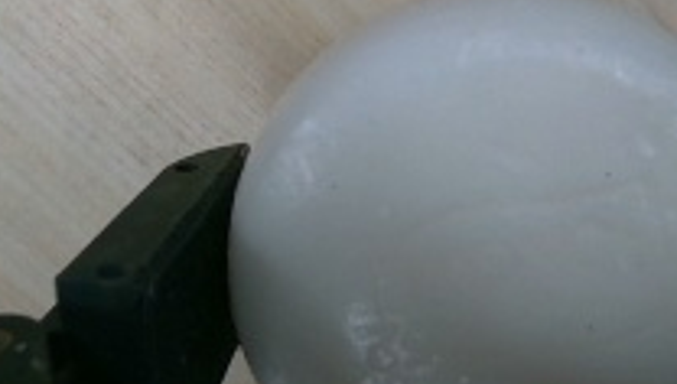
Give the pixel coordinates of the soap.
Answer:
[509,258]

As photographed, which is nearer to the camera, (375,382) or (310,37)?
(375,382)

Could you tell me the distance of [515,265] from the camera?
0.234 feet

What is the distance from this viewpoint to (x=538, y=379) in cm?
7.4

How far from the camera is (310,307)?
3.08 inches

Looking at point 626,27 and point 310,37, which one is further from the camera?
point 310,37

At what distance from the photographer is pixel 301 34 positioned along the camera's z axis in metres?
0.14

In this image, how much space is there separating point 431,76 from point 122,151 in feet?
0.30

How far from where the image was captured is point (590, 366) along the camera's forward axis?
7.3cm

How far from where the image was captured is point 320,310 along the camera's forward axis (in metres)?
0.08

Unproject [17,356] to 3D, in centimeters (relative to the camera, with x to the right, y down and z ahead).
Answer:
(-2.8, 1.4, 6.8)

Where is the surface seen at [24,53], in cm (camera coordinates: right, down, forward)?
(-6.0, -2.7, 14.3)

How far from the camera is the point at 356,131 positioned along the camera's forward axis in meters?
0.07

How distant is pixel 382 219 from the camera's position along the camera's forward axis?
0.241 feet

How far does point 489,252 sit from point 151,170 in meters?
0.09

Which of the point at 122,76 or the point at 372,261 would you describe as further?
the point at 122,76

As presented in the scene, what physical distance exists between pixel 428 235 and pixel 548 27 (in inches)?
0.98
